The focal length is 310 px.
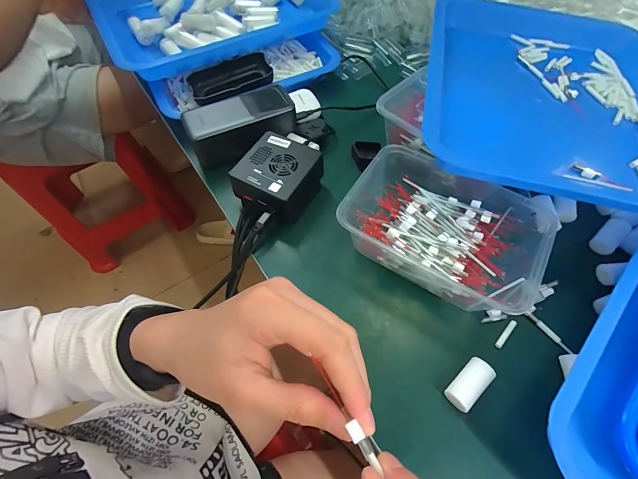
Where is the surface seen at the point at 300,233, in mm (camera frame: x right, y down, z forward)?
(-21, -6, 346)

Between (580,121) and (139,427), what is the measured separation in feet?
1.959

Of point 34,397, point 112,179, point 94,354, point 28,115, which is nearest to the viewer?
point 94,354

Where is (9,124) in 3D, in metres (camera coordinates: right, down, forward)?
(-0.623, -0.233, 0.627)

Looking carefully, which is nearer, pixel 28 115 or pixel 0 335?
pixel 0 335

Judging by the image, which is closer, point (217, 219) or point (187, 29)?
point (187, 29)

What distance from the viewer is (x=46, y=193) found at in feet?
2.941

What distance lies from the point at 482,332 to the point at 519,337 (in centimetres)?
3.0

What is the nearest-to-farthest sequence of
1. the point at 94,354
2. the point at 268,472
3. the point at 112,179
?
1. the point at 94,354
2. the point at 268,472
3. the point at 112,179

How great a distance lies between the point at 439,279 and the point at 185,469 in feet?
1.029

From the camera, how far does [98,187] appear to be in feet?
3.967

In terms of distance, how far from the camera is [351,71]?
0.476 meters

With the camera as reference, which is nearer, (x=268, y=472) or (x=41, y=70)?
(x=268, y=472)

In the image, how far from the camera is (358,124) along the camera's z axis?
43.2cm

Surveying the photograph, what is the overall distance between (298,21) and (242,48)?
0.093 meters

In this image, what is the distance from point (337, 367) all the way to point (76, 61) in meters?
0.922

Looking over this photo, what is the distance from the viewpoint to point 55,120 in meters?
0.668

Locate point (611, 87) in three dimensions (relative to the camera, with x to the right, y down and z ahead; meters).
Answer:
(0.341, -0.178, 0.362)

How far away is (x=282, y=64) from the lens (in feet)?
1.510

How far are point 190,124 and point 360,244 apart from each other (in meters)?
0.238

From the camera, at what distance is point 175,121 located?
0.393 meters

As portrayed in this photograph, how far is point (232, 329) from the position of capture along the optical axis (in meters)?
0.151

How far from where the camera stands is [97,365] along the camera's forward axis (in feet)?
0.714
